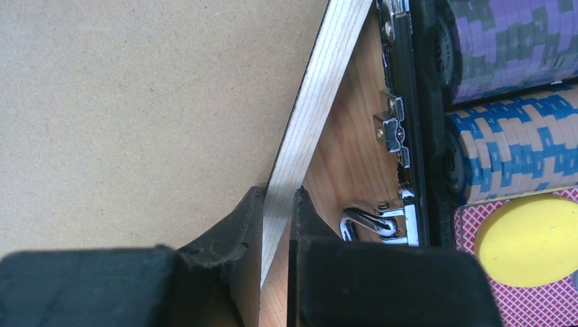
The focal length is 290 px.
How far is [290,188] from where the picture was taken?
5.66 inches

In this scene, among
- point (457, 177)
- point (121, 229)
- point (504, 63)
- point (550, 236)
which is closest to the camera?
point (504, 63)

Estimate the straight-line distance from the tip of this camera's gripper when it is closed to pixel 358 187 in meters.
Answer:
0.046

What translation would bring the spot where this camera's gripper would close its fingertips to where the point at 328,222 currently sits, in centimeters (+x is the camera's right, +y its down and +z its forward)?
(3.0, 1.7, 1.9)

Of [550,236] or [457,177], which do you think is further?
[550,236]

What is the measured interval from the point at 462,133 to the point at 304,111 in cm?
6.2

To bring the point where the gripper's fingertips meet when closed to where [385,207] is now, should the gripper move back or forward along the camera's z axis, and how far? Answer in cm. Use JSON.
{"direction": "back", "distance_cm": 2.1}

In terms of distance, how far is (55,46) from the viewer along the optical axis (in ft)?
0.463

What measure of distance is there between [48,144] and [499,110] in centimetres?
21.9

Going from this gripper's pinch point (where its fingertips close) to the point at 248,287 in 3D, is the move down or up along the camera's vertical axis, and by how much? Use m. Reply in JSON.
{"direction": "down", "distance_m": 0.022}

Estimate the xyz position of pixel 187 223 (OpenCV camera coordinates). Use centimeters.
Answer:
(-6.0, 3.8, 17.7)

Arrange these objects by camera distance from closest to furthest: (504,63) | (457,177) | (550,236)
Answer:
(504,63)
(457,177)
(550,236)

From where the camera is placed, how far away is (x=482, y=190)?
10.5cm

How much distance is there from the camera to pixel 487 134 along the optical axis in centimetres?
10.2

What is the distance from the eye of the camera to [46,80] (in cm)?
14.8

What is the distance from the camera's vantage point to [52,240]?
0.190 meters

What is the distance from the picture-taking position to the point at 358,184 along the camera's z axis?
0.158 metres

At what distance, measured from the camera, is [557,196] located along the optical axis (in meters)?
0.125

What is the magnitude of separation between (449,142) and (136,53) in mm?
145

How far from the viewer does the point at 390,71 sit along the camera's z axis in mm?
112

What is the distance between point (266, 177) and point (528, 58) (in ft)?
0.388

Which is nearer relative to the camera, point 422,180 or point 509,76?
point 509,76

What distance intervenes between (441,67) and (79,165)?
0.618ft

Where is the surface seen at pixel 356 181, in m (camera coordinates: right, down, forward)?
(0.038, 0.011, 0.157)

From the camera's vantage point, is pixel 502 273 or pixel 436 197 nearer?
pixel 436 197

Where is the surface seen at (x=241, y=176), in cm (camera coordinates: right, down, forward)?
(-2.4, 0.8, 16.1)

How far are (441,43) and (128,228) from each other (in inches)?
7.50
